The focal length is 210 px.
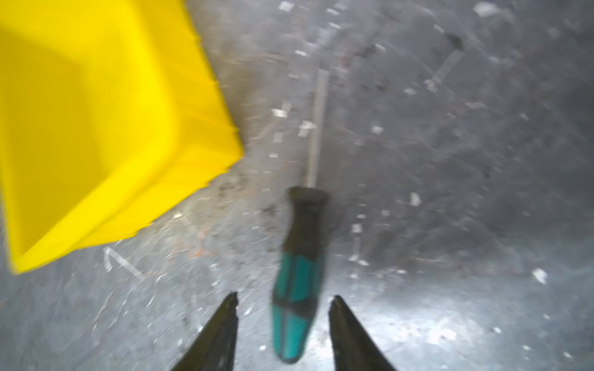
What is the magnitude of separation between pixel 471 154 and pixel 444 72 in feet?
0.152

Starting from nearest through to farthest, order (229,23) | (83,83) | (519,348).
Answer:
(519,348)
(229,23)
(83,83)

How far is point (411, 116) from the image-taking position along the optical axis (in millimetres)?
124

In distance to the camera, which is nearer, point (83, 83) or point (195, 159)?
point (195, 159)

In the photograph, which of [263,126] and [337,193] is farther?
[263,126]

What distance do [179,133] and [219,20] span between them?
13.3cm

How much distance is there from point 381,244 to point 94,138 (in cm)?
28.4

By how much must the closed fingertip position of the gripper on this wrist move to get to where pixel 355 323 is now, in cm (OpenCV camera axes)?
(2.5, -0.4, -2.1)

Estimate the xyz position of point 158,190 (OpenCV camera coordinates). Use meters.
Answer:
(-0.086, 0.004, 0.139)

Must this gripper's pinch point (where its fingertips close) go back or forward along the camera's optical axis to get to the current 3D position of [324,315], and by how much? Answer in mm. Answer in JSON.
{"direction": "forward", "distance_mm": 45}

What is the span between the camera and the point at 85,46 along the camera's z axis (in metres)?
0.227

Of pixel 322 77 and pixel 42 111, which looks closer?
pixel 322 77

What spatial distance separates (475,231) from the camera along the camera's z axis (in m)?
0.111

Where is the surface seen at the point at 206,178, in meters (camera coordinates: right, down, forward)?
(-0.062, -0.004, 0.161)

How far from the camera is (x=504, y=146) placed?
108 mm

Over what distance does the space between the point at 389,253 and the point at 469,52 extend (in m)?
0.115

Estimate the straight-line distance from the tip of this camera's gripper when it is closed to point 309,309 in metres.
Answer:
0.029

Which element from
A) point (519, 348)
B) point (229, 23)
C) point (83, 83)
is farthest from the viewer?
point (83, 83)

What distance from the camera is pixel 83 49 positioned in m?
0.228

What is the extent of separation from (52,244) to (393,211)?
0.209 meters

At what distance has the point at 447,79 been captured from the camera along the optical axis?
11.8 centimetres

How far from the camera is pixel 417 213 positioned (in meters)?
0.121

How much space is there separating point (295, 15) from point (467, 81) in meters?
0.120

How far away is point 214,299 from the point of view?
17.2 cm

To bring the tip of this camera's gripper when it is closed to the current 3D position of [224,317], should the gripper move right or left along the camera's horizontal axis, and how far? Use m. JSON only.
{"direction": "left", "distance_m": 0.022}

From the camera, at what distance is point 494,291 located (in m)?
0.108

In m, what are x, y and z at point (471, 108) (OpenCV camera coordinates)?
(0.100, -0.039, 0.113)
